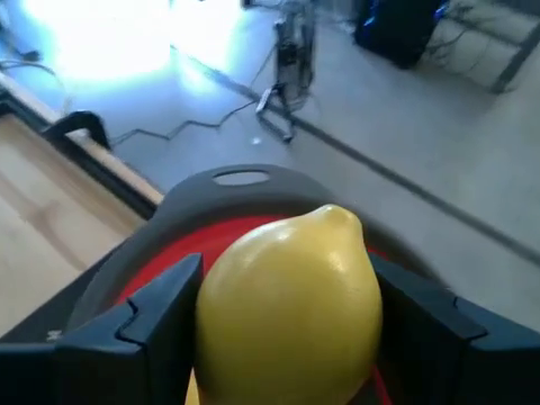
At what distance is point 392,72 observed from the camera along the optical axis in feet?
8.024

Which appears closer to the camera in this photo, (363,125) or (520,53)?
(363,125)

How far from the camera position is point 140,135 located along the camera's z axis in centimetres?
176.5

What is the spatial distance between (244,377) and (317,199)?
156mm

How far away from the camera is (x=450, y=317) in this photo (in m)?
0.068

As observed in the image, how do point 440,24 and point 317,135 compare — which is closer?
point 317,135

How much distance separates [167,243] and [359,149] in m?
1.797

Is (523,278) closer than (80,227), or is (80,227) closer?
(80,227)

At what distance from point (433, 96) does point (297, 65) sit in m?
1.026

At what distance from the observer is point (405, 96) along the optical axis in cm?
227.9

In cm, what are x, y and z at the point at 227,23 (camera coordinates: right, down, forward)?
(-31.4, -132.1, 266.0)

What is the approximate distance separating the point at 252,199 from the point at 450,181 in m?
1.840

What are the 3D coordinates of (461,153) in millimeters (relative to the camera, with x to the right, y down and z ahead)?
(1013, -260, 1986)

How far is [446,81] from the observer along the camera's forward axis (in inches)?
97.14

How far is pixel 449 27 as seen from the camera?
2.663 m

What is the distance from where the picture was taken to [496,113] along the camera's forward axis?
2.287 metres

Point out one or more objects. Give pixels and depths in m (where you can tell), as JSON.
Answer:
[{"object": "lemon", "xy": [270, 327], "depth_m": 0.075}, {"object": "red bowl", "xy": [221, 241]}]

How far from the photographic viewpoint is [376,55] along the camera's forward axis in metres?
2.575
